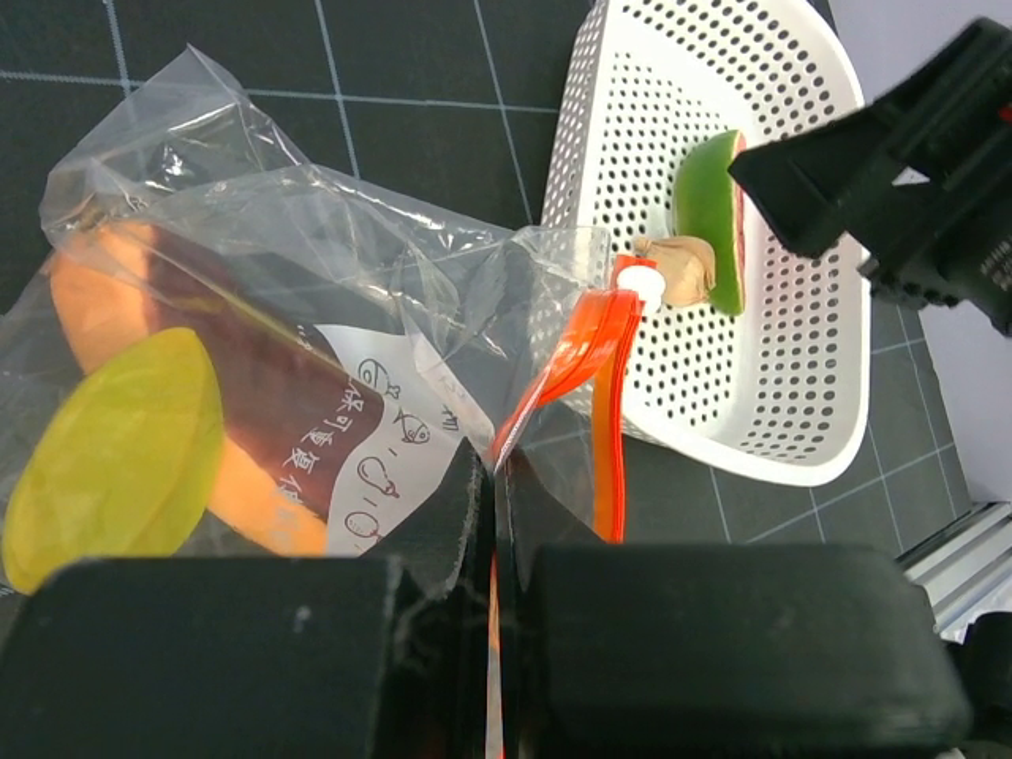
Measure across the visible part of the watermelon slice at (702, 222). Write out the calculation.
Real size ≈ 4.6 cm
Endpoints: (675, 222), (742, 222)
Size in the image = 742 - 675 = 67 px
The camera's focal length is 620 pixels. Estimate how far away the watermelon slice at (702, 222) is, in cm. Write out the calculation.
Distance = focal length · real size / size in the image = 620 · 4.6 / 67 = 42.6 cm
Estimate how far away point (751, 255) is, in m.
0.491
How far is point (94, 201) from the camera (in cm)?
25.4
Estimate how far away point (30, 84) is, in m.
0.271
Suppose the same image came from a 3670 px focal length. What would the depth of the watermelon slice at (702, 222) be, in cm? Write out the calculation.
Distance = focal length · real size / size in the image = 3670 · 4.6 / 67 = 252.0 cm
